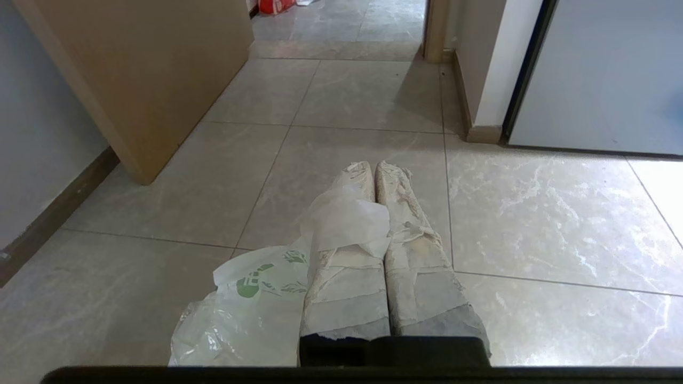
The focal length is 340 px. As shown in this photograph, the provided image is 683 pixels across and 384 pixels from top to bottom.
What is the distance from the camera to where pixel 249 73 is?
1.744m

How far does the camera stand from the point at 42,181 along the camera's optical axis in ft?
3.386

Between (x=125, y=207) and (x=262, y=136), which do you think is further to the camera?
(x=262, y=136)

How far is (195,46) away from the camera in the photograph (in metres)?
1.381

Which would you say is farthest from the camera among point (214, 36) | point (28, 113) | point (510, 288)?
point (214, 36)

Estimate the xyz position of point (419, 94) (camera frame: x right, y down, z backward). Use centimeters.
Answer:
(34.2, -44.4, -151.9)

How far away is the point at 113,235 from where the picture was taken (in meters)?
1.044

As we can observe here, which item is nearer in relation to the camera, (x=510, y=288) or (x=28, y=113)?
(x=510, y=288)

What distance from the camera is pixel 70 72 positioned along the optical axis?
0.891 meters

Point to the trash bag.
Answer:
(251, 310)

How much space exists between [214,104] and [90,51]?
24.82 inches

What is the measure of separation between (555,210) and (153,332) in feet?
3.754

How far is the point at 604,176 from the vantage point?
111.3cm

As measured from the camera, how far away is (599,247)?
930 millimetres

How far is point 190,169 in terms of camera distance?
1241 millimetres

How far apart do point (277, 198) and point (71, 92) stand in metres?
0.740

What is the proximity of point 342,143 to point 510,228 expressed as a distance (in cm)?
64.3

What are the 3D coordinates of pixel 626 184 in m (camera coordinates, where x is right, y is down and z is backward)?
(0.908, -0.036, -1.087)
